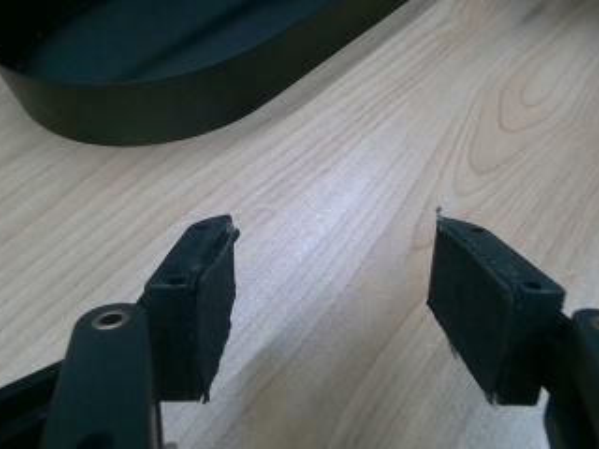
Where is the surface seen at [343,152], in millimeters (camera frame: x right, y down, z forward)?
(18, -30, 168)

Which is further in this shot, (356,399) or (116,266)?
(116,266)

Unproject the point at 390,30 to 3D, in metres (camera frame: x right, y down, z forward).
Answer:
(0.050, -0.107, 0.223)

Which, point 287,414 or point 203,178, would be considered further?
point 203,178

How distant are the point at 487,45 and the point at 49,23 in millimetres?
243

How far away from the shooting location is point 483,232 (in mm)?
87

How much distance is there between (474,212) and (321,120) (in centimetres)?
7.6

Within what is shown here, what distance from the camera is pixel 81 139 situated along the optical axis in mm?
174

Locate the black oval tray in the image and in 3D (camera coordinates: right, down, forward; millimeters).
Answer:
(180,103), at (-48, -49, 162)

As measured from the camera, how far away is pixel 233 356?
0.120m

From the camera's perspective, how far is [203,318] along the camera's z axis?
7.2 cm

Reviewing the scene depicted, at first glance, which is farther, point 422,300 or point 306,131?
point 306,131

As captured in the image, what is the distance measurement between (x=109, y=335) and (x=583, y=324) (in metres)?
0.075

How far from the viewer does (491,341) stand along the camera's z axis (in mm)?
75

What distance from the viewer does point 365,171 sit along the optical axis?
0.162 m

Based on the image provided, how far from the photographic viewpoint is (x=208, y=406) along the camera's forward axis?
0.112 m

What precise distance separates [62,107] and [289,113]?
0.310 ft

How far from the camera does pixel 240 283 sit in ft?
0.440
